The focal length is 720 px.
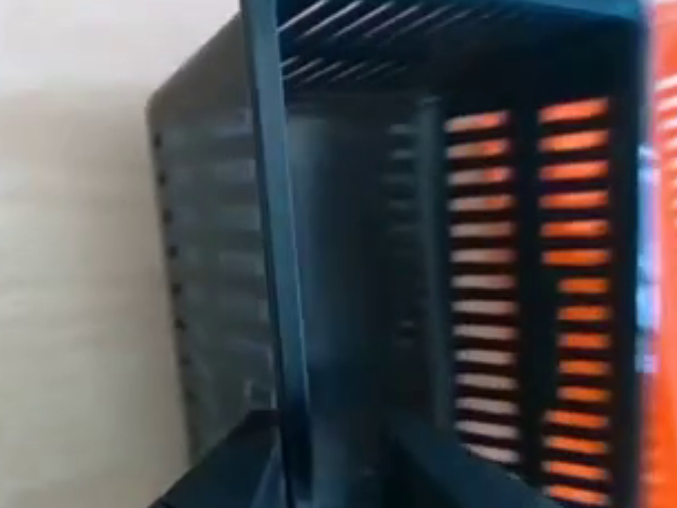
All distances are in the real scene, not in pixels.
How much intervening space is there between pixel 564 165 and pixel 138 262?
10.1 cm

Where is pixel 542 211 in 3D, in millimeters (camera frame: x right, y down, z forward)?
(49, -10, 182)

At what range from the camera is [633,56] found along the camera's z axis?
6.40 inches

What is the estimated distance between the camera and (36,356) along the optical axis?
0.14 metres

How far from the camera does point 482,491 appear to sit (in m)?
0.08

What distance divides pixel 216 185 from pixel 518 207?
0.09 meters

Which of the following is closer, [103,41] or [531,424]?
[103,41]

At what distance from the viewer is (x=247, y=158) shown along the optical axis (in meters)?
0.11

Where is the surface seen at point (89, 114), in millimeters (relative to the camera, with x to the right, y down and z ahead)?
(-54, -30, 155)

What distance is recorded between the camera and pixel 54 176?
0.489ft

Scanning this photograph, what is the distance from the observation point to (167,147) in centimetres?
14.6

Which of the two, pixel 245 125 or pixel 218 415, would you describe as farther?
pixel 218 415

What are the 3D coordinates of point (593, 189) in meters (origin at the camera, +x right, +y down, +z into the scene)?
(0.057, -0.014, 0.173)

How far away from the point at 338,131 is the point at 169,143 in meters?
0.06

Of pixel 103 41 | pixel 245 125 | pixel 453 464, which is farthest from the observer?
pixel 103 41

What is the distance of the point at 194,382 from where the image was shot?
15.0cm

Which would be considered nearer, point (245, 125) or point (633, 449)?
point (245, 125)

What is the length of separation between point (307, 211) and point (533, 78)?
0.06 meters

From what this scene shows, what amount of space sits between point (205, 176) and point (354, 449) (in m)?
0.09

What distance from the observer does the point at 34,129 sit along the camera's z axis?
14.7 cm

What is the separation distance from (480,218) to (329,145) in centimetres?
4.4

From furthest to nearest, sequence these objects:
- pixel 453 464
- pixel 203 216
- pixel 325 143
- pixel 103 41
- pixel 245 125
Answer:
pixel 325 143
pixel 103 41
pixel 203 216
pixel 245 125
pixel 453 464

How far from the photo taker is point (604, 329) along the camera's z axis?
174 millimetres
